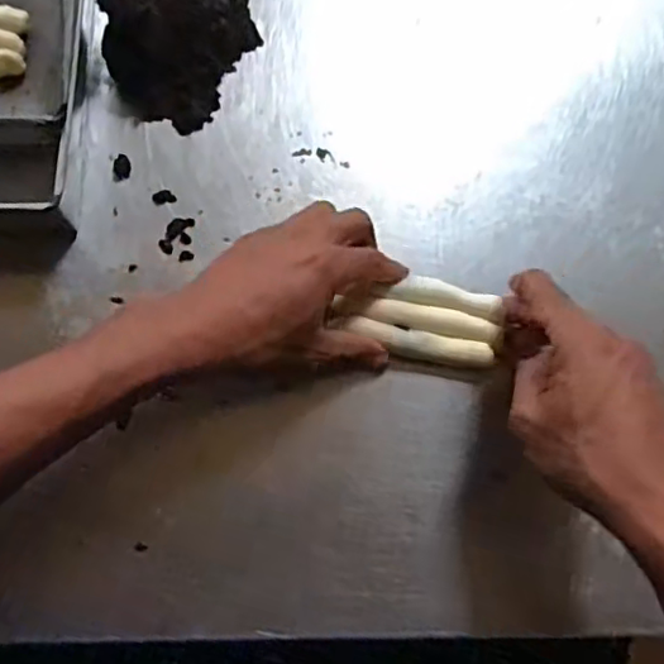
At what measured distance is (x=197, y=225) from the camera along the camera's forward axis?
472 millimetres

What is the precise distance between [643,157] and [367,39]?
210mm

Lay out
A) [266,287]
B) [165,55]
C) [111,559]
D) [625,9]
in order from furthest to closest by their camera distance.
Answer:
1. [625,9]
2. [165,55]
3. [111,559]
4. [266,287]

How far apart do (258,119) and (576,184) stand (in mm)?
224

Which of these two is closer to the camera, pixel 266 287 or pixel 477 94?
pixel 266 287

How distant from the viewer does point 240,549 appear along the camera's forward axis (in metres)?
0.443

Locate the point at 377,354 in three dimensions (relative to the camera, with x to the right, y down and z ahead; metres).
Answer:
(0.026, 0.013, 0.448)

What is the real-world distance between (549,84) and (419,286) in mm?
190

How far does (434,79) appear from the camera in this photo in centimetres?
51.5

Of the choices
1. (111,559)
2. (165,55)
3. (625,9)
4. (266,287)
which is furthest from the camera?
(625,9)

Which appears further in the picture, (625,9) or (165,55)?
(625,9)

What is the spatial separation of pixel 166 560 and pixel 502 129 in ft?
1.197

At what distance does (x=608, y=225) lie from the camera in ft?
1.672

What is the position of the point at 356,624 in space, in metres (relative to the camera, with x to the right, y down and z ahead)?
(0.012, 0.173, 0.438)

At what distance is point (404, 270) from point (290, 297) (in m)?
0.110

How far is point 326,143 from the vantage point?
1.625 feet

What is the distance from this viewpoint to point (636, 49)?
54.3 cm

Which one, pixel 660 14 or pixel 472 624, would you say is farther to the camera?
pixel 660 14

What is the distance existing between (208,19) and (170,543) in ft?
1.138

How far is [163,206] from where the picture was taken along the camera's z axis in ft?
1.552

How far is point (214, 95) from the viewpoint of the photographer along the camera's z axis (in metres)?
0.493

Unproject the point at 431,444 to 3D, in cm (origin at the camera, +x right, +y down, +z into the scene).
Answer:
(6.0, 6.9, 45.7)

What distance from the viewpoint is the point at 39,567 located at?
414mm
